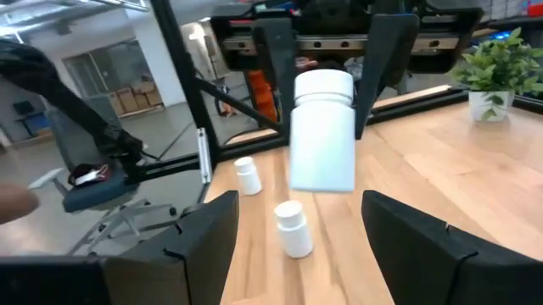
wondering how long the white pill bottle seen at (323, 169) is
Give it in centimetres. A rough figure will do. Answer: 7
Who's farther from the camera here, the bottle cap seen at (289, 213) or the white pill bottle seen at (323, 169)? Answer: bottle cap
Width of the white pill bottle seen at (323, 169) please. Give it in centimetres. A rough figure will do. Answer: 4
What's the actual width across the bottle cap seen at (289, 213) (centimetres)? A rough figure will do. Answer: 3
